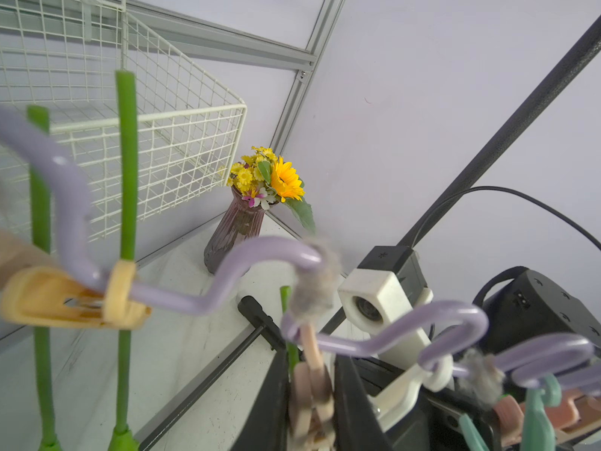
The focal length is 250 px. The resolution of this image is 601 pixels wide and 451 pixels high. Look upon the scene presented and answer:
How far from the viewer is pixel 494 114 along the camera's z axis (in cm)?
47.7

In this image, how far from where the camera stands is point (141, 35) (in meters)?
0.256

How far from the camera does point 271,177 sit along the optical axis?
1.294 ft

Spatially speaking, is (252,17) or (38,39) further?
(252,17)

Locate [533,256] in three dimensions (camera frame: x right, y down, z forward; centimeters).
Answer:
(52.4, 6.5, 53.9)

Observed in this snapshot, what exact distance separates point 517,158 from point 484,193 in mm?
84

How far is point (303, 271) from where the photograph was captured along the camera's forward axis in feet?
0.243

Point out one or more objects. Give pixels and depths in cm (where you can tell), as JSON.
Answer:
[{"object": "peach clothespin", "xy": [311, 386], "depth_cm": 8.1}, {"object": "yellow peg", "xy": [68, 298]}, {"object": "sunflower vase", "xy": [240, 226], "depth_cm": 48.8}, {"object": "lilac clothes hanger", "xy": [70, 194]}]

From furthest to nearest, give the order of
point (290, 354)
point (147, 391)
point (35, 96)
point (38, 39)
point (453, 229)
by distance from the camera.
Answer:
point (453, 229) → point (147, 391) → point (35, 96) → point (38, 39) → point (290, 354)

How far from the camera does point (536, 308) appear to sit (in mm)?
156

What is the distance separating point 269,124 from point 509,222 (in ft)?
1.959

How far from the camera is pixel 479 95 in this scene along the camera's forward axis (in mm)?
477

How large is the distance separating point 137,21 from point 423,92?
1.654 ft

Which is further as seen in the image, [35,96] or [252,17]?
[252,17]

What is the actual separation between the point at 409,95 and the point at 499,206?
0.304 m

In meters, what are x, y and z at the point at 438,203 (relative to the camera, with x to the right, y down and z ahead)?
(0.146, -0.022, 0.259)

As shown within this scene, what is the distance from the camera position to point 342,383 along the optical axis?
74 mm

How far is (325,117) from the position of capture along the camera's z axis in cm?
63.6
